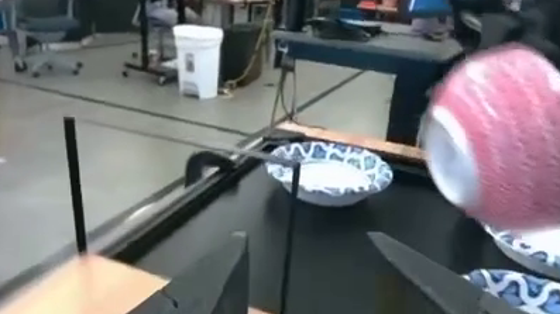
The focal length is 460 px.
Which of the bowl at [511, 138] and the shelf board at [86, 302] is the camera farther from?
The shelf board

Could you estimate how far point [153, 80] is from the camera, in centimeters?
Around 499.5 centimeters

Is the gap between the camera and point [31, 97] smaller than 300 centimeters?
Nope

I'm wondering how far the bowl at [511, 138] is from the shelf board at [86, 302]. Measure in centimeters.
Around 33.2 centimeters

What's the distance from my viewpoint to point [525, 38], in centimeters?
Around 32.6 centimeters

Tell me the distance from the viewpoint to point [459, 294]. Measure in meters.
Around 0.073 meters

